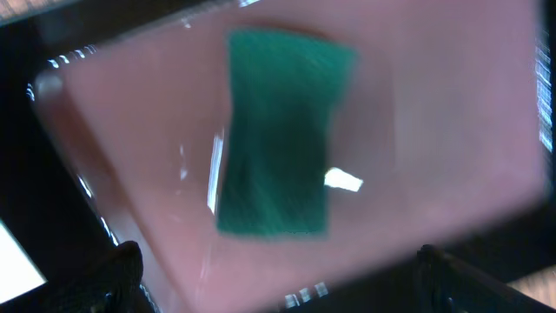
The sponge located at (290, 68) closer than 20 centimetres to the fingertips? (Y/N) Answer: Y.
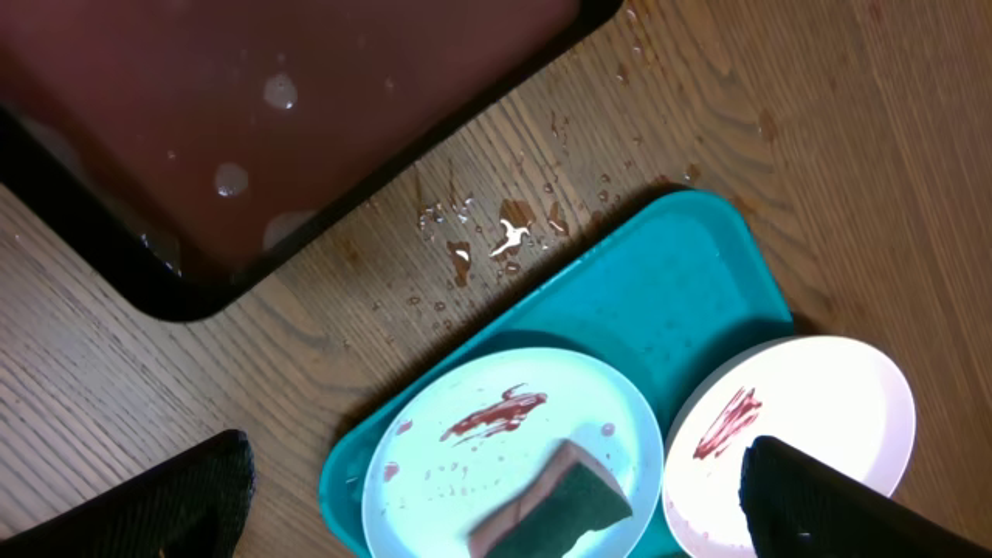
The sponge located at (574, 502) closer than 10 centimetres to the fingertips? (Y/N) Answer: N.
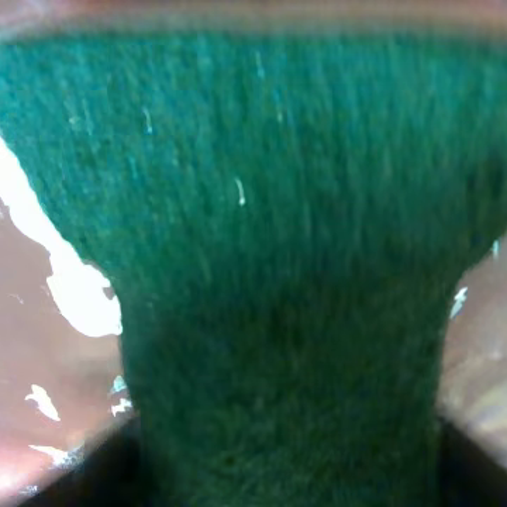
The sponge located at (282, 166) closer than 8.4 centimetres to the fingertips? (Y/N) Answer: Y.
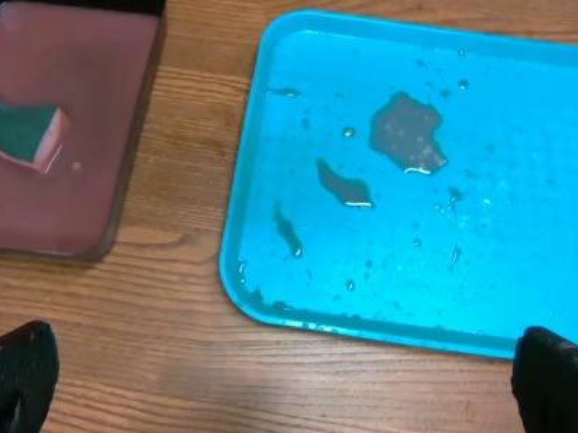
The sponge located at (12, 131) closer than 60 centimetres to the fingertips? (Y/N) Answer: Y.
